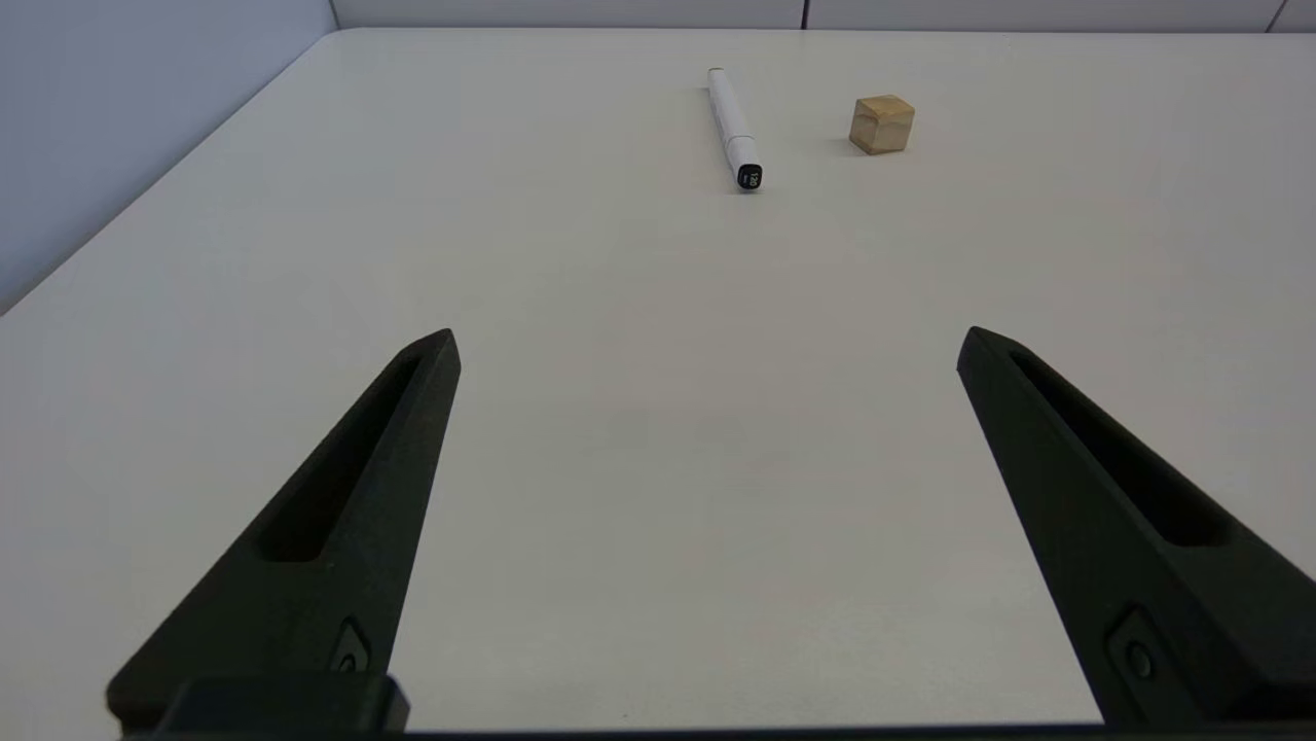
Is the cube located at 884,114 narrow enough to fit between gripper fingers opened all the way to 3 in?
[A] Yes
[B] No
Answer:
[A]
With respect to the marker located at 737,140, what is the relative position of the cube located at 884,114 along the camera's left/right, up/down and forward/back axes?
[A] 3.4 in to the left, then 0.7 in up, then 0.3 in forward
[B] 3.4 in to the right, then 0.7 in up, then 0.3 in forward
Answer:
[B]
